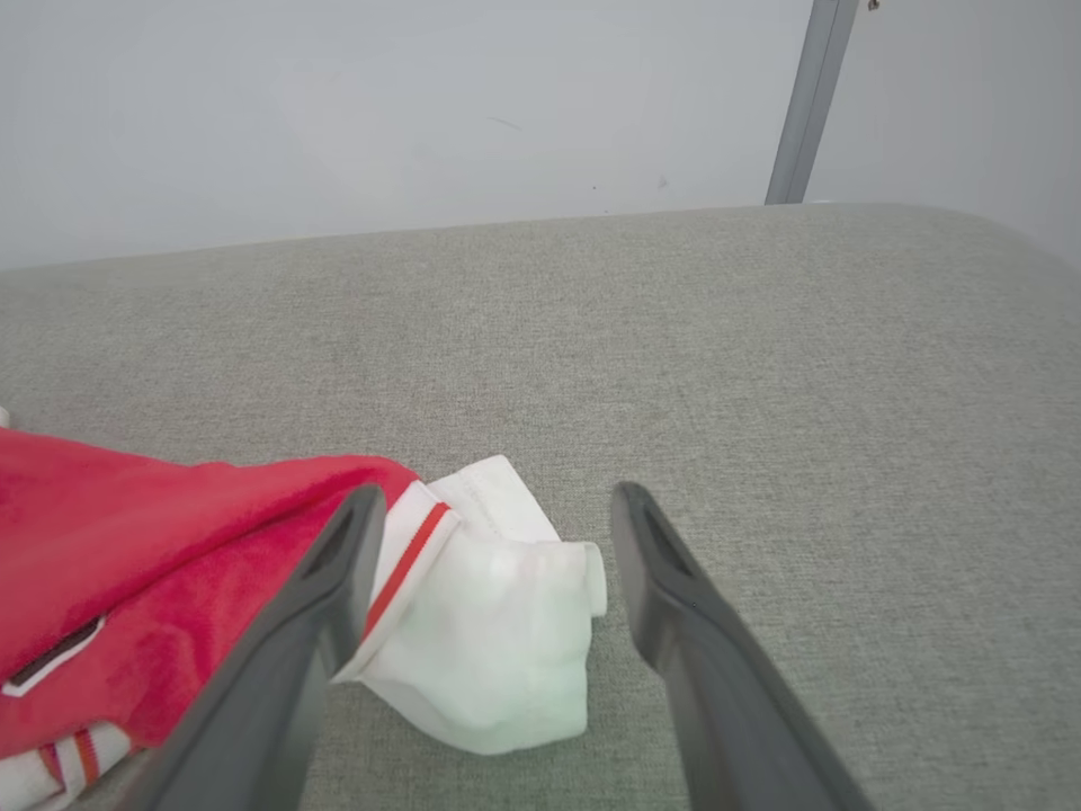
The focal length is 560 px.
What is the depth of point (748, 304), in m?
0.287
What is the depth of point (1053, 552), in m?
0.181
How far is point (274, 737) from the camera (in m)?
0.064
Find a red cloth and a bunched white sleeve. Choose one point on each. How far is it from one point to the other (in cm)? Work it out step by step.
Red cloth: pixel (159, 643), depth ≈ 13.3 cm
Bunched white sleeve: pixel (498, 643), depth ≈ 15.0 cm
Offset in the image plane ≈ 8.2 cm
Depth offset = 15.0 - 13.3 = 1.7 cm
Straight-line distance = √(offset in the image plane² + depth offset²) = √(8.2² + 1.7²) = 8.4 cm
